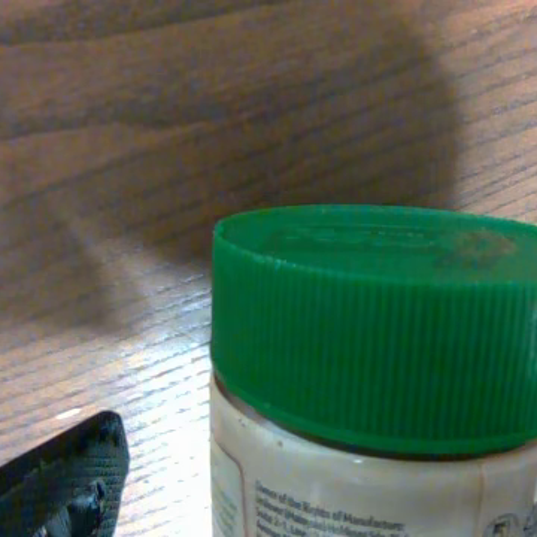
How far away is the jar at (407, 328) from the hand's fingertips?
48 mm

